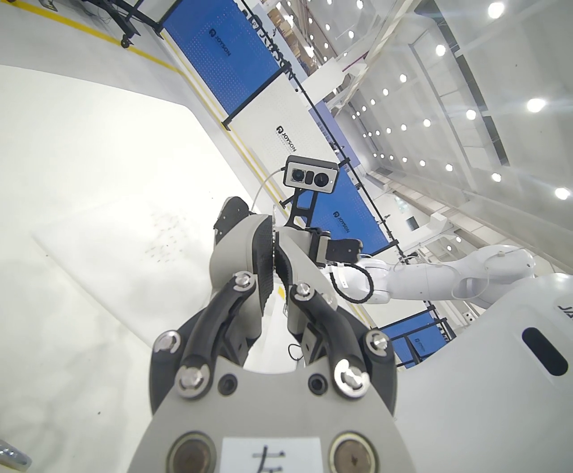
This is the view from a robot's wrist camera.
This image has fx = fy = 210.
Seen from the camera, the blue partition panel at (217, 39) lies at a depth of 101.7 inches.
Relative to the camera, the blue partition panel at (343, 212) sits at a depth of 124.1 inches.
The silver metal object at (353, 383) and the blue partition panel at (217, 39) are 145.0 inches apart.
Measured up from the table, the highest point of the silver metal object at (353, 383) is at 10.0 inches.
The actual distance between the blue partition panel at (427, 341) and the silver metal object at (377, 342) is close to 133.9 inches.
